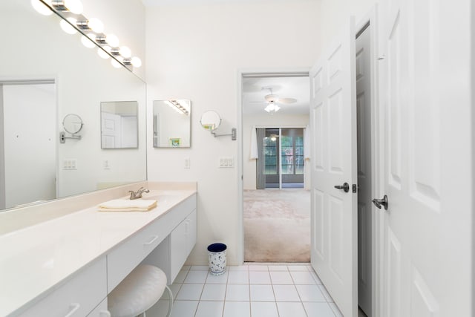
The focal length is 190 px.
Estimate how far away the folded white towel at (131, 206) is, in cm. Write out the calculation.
Opposite edges: (98, 205), (156, 204)
Real size: about 37.9 cm
Size in pixels = sqrt((156 - 98)^2 + (205 - 204)^2) = 58 px
Depth = focal length * real size / size in pixels = 190 * 37.9 / 58 = 124.2 cm
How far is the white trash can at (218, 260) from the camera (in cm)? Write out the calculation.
Opposite edges: (217, 242), (217, 274)
Real size: about 30.3 cm
Size in pixels = 274 - 242 = 32 px
Depth = focal length * real size / size in pixels = 190 * 30.3 / 32 = 179.9 cm
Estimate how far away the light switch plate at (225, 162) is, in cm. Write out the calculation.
Opposite edges: (218, 162), (234, 162)
Real size: about 16.4 cm
Size in pixels = 234 - 218 = 16 px
Depth = focal length * real size / size in pixels = 190 * 16.4 / 16 = 194.7 cm
